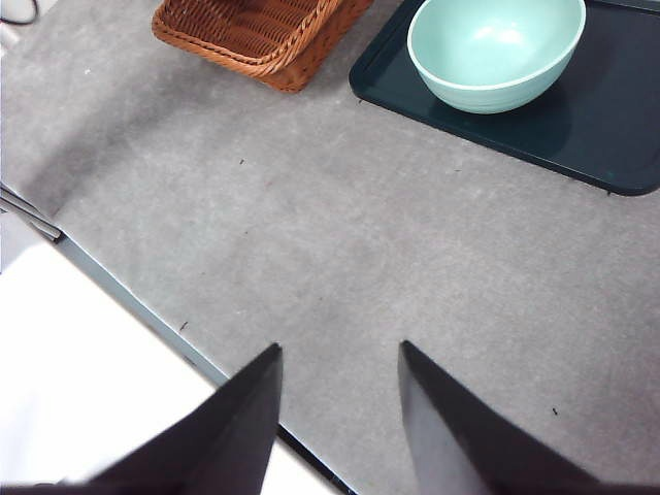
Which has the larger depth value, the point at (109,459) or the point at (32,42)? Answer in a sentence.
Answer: Comparing the point at (109,459) with the point at (32,42), the object at greater depth is the point at (32,42).
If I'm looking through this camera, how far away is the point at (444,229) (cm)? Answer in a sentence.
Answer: The point at (444,229) appears at a camera distance of 34.0 centimetres.
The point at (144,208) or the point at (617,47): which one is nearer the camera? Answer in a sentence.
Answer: Looking at the point at (144,208) and the point at (617,47), the camera sits closer to the point at (617,47).
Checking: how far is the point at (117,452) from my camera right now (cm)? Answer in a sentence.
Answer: The point at (117,452) has a depth from the camera of 34.6 centimetres.
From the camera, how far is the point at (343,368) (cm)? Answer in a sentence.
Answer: In this image, the depth of the point at (343,368) is roughly 32.0 centimetres.
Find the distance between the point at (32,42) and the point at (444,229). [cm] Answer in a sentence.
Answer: Between the point at (32,42) and the point at (444,229), the distance is 66.6 centimetres.
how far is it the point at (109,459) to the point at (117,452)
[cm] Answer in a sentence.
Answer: The point at (109,459) and the point at (117,452) are 0.7 centimetres apart.
